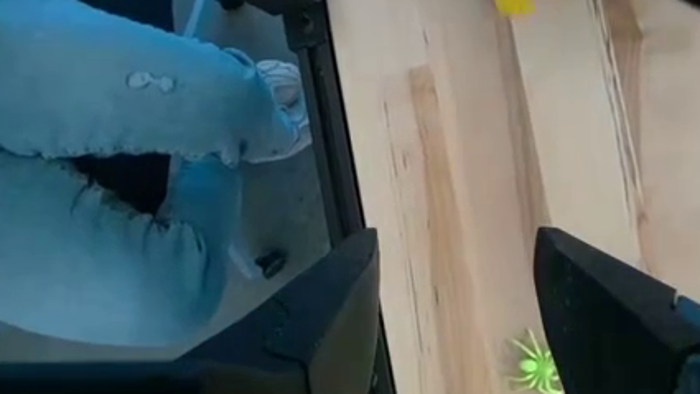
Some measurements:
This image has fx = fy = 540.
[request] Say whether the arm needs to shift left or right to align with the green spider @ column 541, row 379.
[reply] Should be right.
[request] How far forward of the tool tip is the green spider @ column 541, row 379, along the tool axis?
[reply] Still 11.0 cm.
